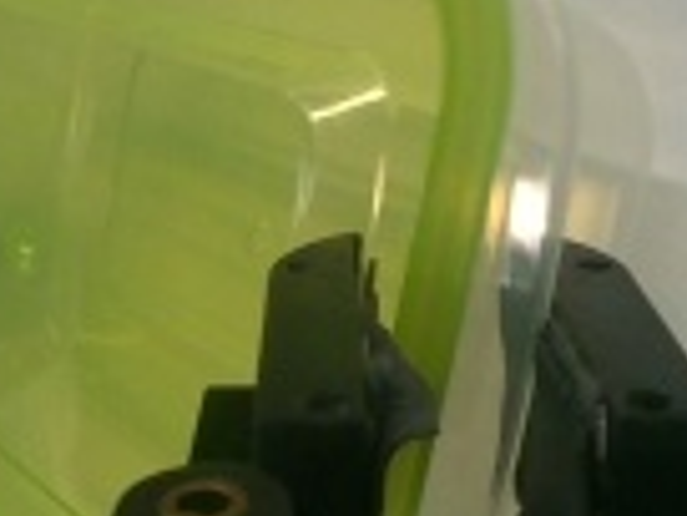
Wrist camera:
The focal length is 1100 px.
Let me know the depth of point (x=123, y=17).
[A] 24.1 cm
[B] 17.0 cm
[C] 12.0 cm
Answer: B
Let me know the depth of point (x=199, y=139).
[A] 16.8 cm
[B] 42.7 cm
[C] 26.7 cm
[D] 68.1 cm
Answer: A
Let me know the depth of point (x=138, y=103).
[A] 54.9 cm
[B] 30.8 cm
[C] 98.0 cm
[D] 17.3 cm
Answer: D
